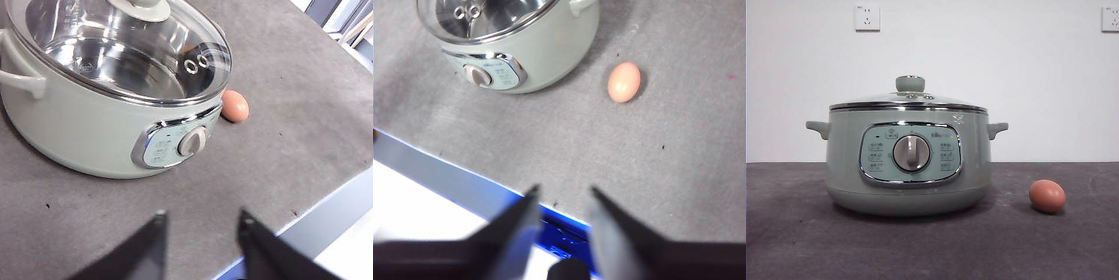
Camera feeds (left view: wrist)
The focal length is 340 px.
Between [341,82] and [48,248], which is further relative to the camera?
[341,82]

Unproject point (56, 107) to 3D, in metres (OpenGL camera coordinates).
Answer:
(-0.118, 0.029, -0.321)

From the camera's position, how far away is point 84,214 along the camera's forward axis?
0.367 metres

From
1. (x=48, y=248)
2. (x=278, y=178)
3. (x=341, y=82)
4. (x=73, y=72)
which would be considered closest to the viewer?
(x=73, y=72)

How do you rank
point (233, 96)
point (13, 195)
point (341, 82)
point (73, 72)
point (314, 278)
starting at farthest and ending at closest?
point (341, 82)
point (233, 96)
point (13, 195)
point (73, 72)
point (314, 278)

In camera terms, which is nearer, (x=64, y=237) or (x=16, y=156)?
(x=64, y=237)

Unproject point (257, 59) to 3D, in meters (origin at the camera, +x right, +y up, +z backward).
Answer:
(0.153, 0.175, -0.742)

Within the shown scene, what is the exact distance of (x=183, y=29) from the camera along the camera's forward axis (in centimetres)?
44.8

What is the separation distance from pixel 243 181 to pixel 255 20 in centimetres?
54.0

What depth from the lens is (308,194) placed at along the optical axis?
1.693ft

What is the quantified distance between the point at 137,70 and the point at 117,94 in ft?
0.563

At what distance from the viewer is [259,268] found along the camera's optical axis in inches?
3.91

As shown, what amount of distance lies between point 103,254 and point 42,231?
6.2cm

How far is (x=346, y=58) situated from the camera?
937mm

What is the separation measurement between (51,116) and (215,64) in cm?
19.7

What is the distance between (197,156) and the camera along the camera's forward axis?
48.5 cm

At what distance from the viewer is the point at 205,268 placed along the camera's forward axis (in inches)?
14.77

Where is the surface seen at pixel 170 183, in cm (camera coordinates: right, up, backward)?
(-2.0, -5.5, -43.7)

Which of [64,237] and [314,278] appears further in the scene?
[64,237]

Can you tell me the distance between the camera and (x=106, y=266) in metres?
0.088

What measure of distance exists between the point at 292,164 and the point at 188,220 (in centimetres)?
23.1

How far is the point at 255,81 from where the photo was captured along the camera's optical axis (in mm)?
678

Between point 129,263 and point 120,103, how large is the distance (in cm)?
22.9
